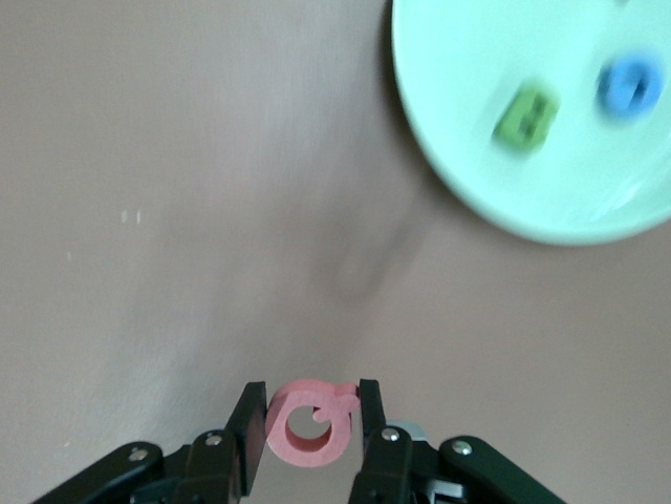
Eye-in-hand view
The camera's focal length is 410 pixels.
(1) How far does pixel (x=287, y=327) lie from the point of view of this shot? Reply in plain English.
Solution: The camera is separated from pixel (x=287, y=327) by 22.5cm.
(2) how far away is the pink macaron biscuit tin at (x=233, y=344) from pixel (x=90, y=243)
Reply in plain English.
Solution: I don't see any pink macaron biscuit tin in this image.
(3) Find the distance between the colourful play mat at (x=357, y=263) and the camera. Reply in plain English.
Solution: I can't tell, because I don't see any colourful play mat.
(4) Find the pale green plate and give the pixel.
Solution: (x=544, y=137)
